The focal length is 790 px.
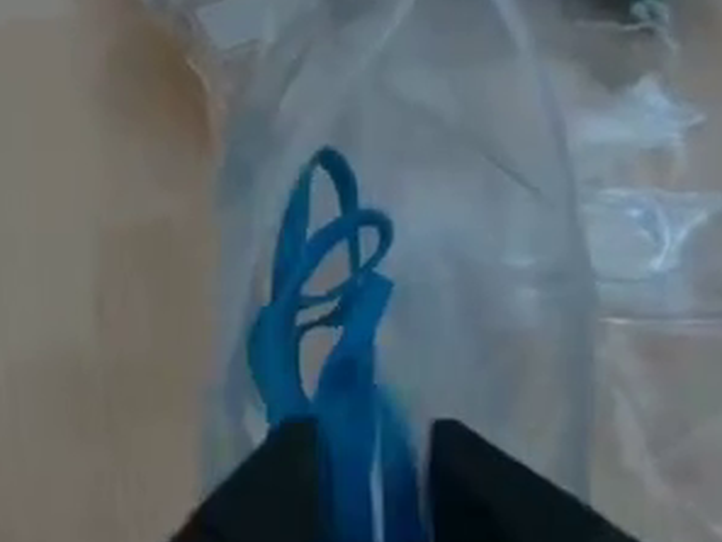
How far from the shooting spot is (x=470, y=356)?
25.3cm

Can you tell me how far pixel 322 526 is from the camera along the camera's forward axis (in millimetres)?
96

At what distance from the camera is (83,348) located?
0.757 ft

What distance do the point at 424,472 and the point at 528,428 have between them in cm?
14.6

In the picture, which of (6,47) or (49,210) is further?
(6,47)

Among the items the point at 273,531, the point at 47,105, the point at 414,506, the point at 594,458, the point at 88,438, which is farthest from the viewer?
the point at 47,105

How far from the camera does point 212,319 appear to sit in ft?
0.80

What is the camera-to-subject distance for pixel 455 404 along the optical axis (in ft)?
0.80

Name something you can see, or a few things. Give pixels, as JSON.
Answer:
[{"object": "blue rubber band", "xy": [329, 353]}]

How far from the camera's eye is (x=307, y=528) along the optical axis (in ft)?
0.27

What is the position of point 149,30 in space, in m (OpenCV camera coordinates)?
(-0.079, -0.089, 0.294)

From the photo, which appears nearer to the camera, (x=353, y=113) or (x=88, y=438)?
(x=88, y=438)

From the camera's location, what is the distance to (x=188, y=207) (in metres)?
0.26

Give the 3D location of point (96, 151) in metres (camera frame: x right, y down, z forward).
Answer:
(-0.090, -0.040, 0.265)

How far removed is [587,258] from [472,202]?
0.04 metres

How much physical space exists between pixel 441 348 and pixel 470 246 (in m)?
0.04

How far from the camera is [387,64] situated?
0.999 feet

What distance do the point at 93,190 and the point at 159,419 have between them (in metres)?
0.08
